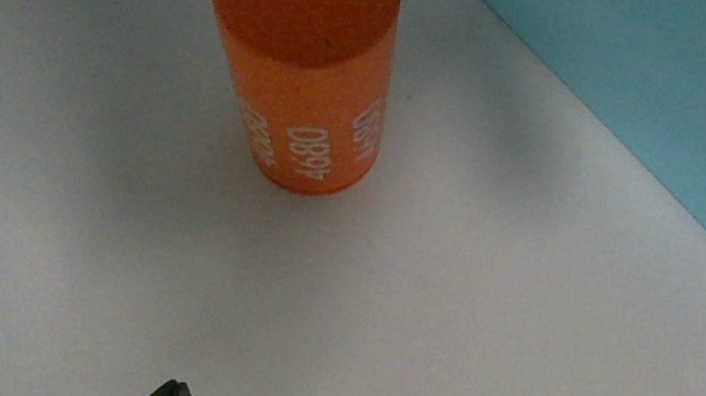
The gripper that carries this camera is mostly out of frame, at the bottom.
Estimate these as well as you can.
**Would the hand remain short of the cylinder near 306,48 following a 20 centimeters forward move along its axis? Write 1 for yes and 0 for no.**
0

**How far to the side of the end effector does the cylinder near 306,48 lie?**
2.7 centimeters to the left.

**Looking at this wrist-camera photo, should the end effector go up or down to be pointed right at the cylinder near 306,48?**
Up.

